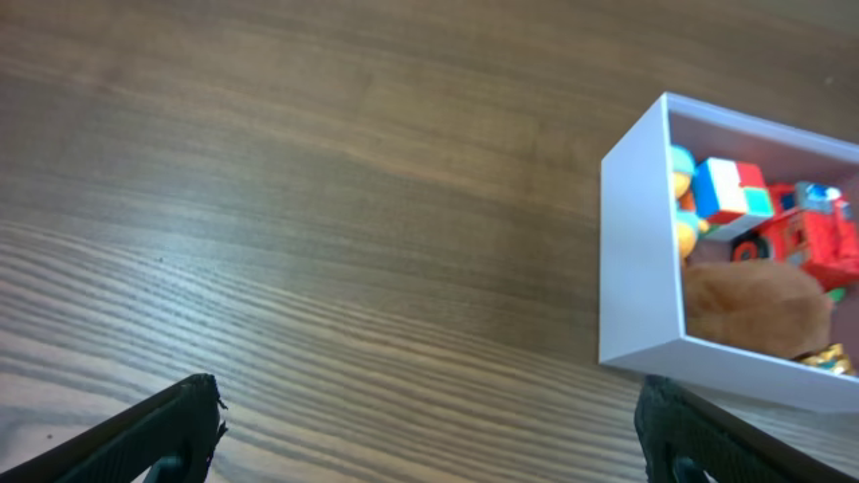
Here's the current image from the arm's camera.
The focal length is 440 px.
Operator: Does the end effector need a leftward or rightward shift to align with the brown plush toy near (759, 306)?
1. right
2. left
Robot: 1. right
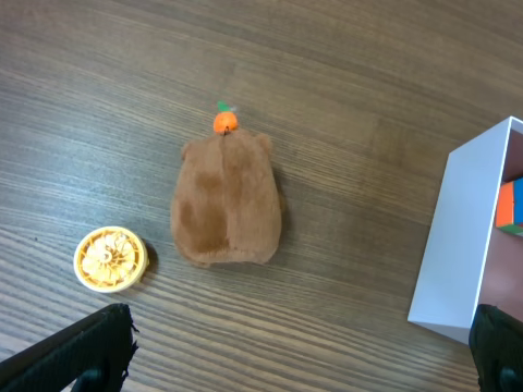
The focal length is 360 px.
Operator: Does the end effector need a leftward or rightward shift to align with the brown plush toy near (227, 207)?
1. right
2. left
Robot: 2. left
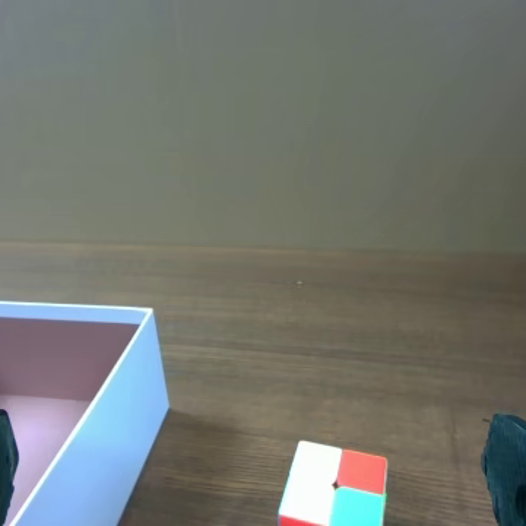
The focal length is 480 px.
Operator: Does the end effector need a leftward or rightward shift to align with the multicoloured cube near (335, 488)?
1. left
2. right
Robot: 2. right
